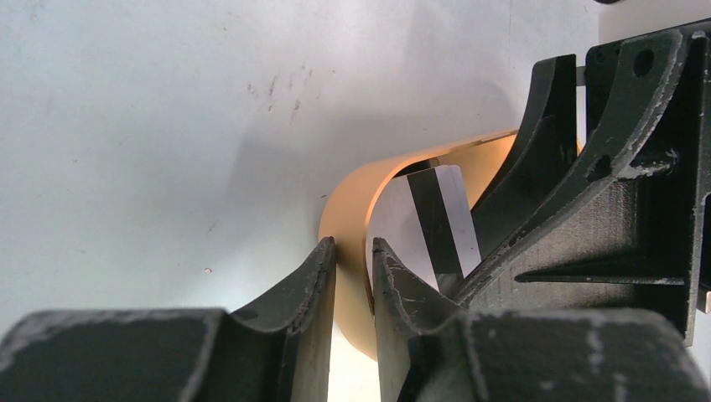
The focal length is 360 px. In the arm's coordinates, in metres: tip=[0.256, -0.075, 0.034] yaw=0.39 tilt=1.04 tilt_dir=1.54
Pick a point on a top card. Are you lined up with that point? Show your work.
Top card: at (393, 222)
Going straight down, the gripper lands at: (319, 241)
Offset right in the picture ≈ 0.028 m
Offset up in the picture ≈ 0.009 m
Picture right, in the arm's axes = (cos(yaw), sin(yaw)) = (cos(0.39), sin(0.39)) = (0.925, 0.380)
Picture up, in the arm's axes = (-sin(yaw), cos(yaw)) = (-0.380, 0.925)
Move = offset right × picture right + offset up × picture up = 0.028 × (0.925, 0.380) + 0.009 × (-0.380, 0.925) = (0.022, 0.019) m
Goal = tip + move = (0.256, -0.075) + (0.022, 0.019) = (0.278, -0.056) m
Length of the move = √(0.022² + 0.019²) = 0.029 m
Lined up (within 0.02 m)? 0.029 ≥ 0.02, so no
